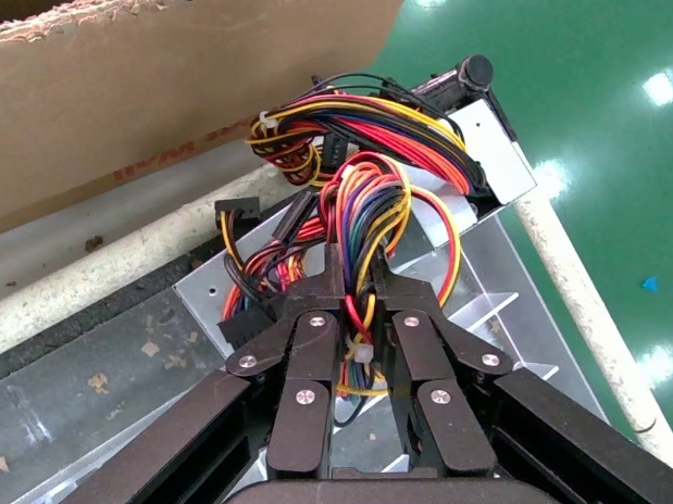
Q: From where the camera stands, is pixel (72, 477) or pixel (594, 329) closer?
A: pixel (72, 477)
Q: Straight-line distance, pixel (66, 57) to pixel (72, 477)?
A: ~276 millimetres
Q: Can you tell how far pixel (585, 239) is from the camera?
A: ~1725 millimetres
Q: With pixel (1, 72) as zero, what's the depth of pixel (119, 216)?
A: ~257 millimetres
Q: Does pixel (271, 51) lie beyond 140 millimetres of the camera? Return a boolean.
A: true
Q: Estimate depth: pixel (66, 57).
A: ~206 millimetres
